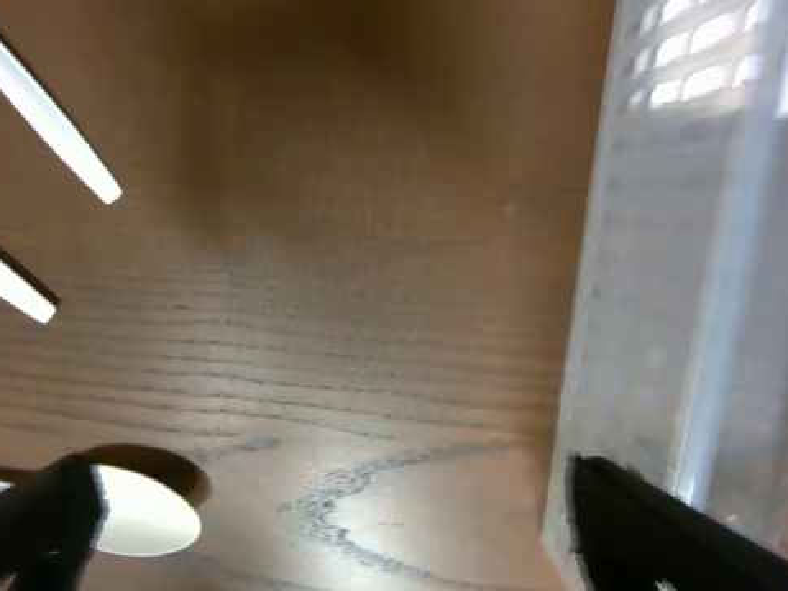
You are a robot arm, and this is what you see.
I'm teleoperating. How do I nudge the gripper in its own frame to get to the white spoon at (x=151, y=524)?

0.072 meters left, 0.108 meters down and 0.084 meters forward

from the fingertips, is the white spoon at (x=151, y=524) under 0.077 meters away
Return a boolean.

False

